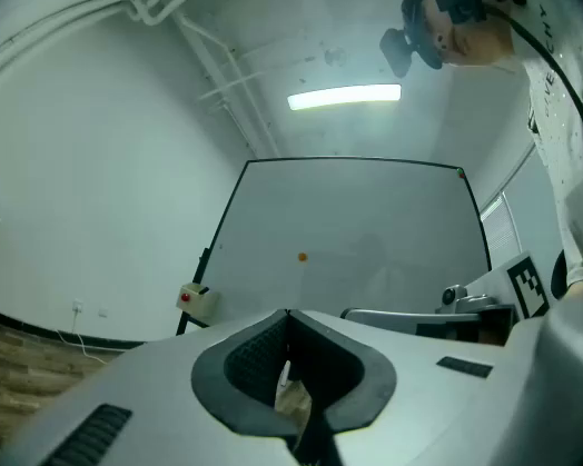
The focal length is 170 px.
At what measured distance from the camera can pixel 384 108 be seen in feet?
6.83

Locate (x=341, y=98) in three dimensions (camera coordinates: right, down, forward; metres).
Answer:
(0.572, -1.521, 1.559)

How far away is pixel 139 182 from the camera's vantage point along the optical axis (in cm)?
134.9

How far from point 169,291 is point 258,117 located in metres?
2.91

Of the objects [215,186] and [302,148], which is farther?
[302,148]

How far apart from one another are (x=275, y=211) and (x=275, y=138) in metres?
2.74

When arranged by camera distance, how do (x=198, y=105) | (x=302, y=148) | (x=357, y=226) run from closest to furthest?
(x=357, y=226)
(x=198, y=105)
(x=302, y=148)

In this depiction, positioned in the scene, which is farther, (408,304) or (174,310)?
(174,310)

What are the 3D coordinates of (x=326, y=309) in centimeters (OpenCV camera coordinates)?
(13.1, 28.6, 59.0)

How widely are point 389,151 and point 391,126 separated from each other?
1.702ft

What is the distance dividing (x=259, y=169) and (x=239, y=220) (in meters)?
0.36

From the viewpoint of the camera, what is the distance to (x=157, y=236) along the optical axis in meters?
1.62

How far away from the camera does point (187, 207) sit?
197.8 centimetres

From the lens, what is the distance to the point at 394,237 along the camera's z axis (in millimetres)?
657

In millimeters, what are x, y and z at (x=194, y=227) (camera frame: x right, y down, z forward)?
(-1341, -74, 2114)

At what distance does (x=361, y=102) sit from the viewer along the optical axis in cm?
210.9

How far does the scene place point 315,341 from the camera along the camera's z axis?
7.7 cm

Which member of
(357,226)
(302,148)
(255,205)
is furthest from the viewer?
(302,148)

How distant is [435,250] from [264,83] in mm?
3023

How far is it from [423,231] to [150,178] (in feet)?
7.71

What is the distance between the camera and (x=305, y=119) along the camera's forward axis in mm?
2539

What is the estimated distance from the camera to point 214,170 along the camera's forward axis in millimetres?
2314

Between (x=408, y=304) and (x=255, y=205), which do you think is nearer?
(x=408, y=304)
